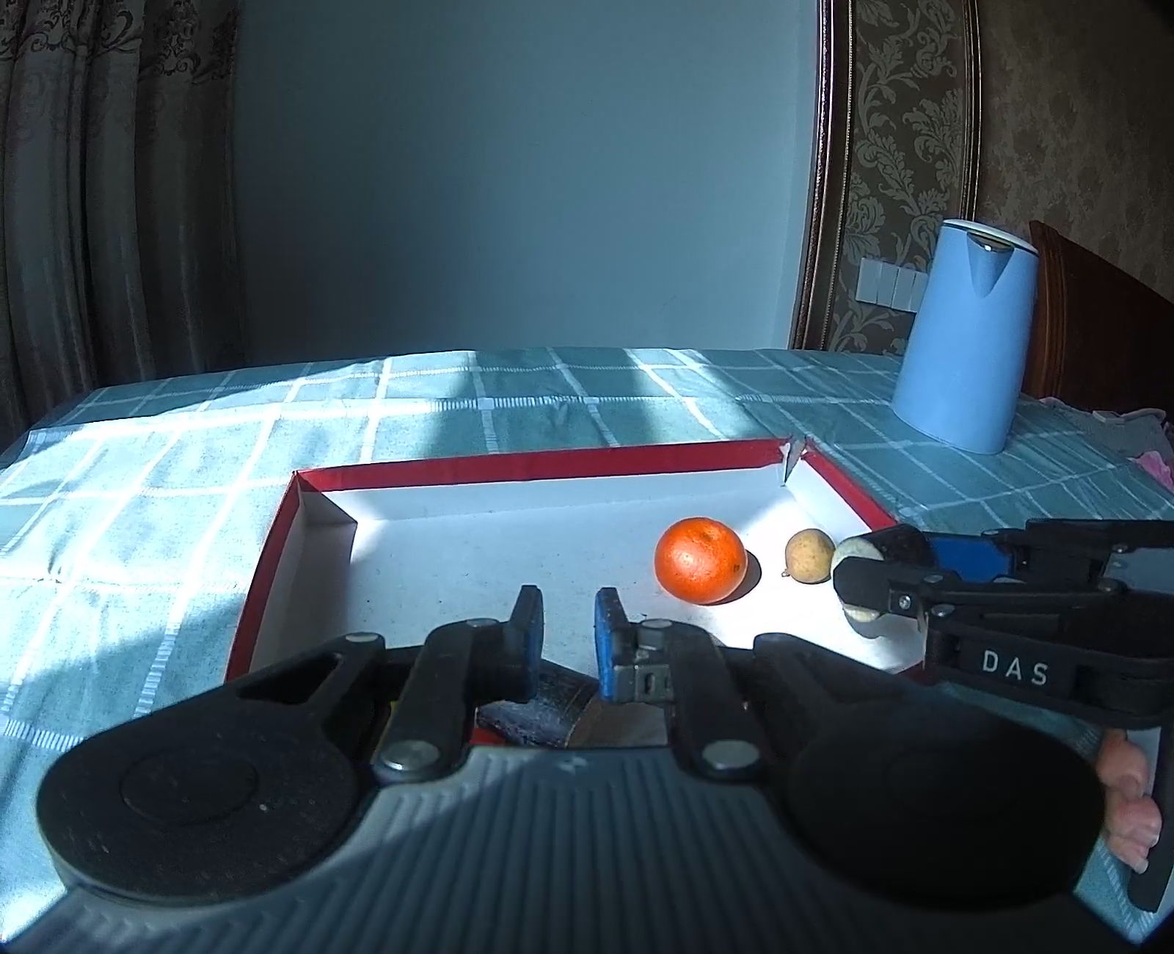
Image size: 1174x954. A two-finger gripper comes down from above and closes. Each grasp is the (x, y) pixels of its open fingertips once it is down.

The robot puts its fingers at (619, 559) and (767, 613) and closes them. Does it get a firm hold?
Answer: Yes

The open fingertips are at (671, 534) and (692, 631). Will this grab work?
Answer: Yes

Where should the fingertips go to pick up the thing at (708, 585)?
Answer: [[643, 588], [748, 574]]

